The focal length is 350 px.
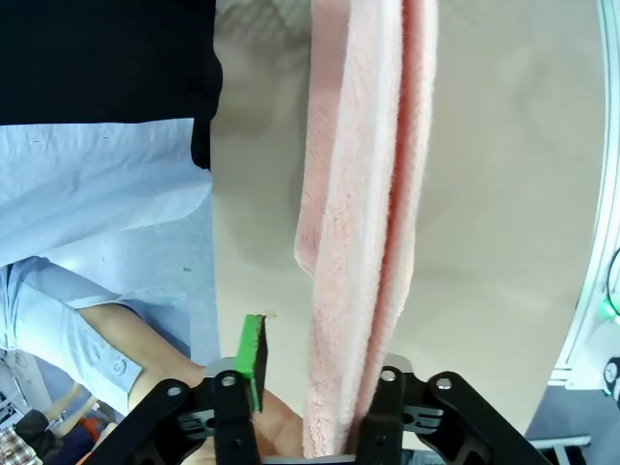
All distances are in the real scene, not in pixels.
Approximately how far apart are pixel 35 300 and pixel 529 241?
1.996ft

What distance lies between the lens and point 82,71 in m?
0.296

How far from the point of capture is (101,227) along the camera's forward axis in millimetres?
376

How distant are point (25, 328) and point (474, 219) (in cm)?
55.7

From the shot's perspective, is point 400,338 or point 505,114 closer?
point 505,114

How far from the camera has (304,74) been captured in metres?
0.462

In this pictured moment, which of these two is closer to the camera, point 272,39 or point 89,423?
point 272,39

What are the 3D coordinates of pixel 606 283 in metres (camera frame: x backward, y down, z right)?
(-0.529, 0.101, 0.604)

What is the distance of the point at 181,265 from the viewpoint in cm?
149.8

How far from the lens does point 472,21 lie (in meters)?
0.383

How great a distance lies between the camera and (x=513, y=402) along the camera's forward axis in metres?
0.496

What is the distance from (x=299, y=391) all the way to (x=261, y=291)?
0.205 metres

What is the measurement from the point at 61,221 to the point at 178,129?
0.208 metres

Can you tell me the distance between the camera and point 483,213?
0.445 metres

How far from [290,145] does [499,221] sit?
0.314 metres

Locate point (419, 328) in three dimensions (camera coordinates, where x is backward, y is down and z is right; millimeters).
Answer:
(-509, 146, 168)

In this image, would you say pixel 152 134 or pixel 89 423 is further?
pixel 89 423

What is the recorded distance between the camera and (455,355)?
0.505 meters

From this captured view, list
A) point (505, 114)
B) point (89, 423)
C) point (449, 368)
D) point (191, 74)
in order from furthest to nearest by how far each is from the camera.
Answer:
point (89, 423), point (449, 368), point (191, 74), point (505, 114)

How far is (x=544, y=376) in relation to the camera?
1.543 feet

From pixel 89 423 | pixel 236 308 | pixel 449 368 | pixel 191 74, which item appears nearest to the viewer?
pixel 191 74

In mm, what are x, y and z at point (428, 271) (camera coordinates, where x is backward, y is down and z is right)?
(-485, 56, 170)

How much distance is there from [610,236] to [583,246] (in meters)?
0.215
